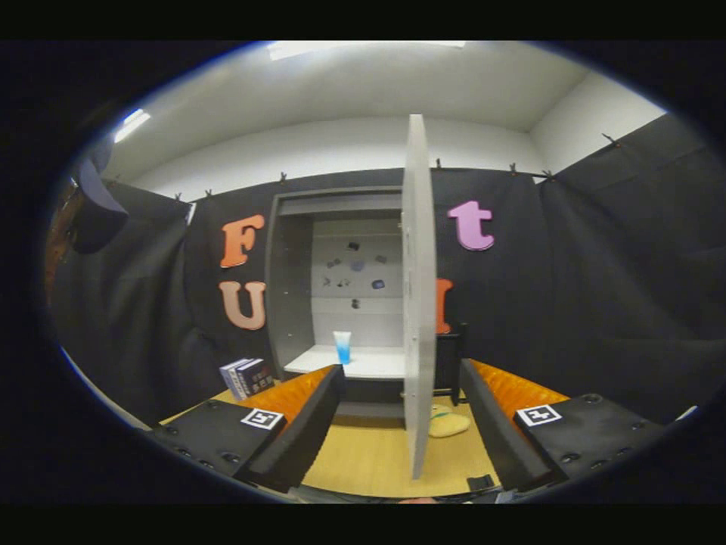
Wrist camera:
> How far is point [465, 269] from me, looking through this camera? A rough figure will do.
102 cm
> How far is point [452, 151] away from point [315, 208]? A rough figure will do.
163 cm
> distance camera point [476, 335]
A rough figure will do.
99 cm
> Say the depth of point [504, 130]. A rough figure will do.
169 cm
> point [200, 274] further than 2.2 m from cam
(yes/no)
No
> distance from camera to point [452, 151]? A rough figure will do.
171 cm
